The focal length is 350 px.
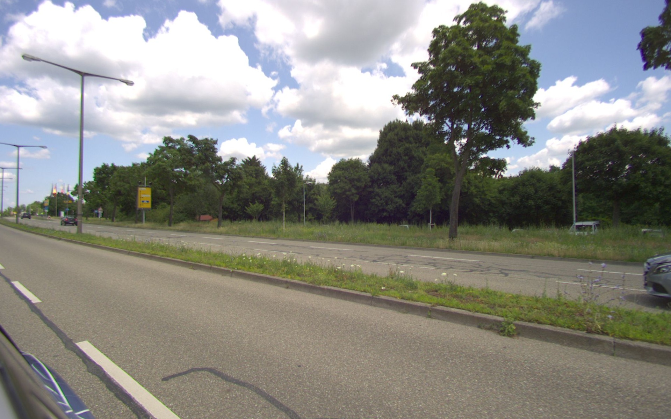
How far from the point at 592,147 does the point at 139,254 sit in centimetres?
3280

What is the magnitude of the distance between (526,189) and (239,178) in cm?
2978

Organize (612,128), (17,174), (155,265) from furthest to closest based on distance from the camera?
(17,174), (612,128), (155,265)

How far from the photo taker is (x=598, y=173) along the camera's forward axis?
2736 cm

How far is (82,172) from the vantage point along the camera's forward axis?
2117 cm

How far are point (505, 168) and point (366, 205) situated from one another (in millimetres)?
30143

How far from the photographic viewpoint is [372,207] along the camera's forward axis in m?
46.2

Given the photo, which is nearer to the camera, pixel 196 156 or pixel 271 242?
pixel 271 242

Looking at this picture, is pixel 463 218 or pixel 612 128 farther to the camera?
pixel 463 218

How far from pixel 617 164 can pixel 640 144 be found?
2.78 meters

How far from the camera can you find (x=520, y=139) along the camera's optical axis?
59.6 feet

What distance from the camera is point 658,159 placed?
28.1 m

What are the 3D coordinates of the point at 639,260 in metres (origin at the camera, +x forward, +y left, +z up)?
(12.60, -11.15, -1.82)

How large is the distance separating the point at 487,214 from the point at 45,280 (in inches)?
1653

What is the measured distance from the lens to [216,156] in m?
36.1

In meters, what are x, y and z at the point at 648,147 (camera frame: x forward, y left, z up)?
(26.54, -24.19, 4.49)

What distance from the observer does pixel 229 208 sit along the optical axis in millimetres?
73042

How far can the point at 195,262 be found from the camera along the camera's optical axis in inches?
383

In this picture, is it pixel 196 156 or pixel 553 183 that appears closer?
pixel 196 156

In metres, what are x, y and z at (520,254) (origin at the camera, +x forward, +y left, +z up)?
(15.16, -8.28, -1.94)

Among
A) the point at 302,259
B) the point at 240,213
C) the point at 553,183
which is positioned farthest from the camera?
the point at 240,213

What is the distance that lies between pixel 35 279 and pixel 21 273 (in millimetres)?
1493

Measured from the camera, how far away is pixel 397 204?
43.7 meters
